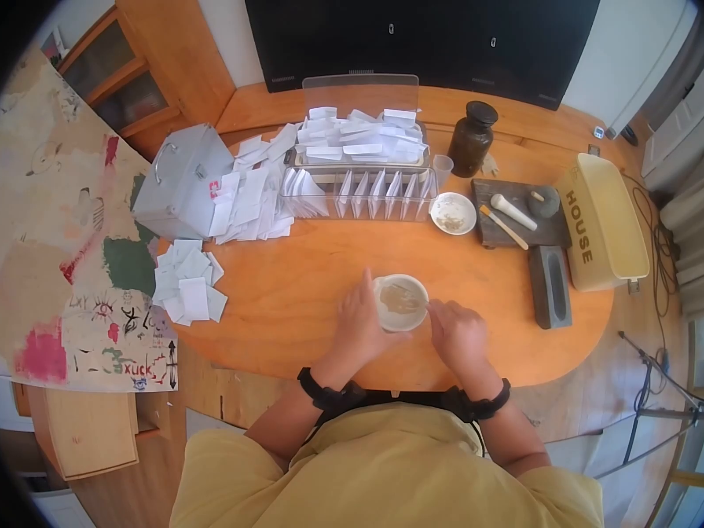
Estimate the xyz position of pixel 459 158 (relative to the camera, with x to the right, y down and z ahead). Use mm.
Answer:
(225, -225, 513)

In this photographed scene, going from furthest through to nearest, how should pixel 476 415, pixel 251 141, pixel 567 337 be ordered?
pixel 251 141 → pixel 567 337 → pixel 476 415

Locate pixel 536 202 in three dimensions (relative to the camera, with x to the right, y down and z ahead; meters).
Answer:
(0.365, -0.125, 0.441)

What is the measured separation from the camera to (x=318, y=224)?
1.778ft

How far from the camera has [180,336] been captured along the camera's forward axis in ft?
1.677

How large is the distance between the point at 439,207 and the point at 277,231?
332mm

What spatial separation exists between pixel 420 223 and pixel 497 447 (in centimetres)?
43.0

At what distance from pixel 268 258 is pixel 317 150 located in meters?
0.231

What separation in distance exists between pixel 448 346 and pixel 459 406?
0.411ft

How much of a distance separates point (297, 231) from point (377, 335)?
27.7 cm

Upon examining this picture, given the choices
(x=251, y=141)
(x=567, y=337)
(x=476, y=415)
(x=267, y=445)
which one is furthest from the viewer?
(x=251, y=141)

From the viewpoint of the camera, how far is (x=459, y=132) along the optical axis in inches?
17.79

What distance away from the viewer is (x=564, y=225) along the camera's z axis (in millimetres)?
453

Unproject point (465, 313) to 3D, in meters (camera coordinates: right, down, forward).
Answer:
(0.151, 0.067, 0.338)

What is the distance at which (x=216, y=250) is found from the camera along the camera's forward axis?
550 mm

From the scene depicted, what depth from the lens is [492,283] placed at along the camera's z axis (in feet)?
1.530

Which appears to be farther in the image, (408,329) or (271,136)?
(271,136)

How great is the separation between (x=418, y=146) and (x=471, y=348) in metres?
0.362

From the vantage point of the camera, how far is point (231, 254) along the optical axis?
545 mm

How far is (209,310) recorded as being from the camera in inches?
19.80

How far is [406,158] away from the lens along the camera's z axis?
48.5cm

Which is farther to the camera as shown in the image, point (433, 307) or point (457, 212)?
point (457, 212)

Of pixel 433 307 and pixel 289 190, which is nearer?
pixel 433 307
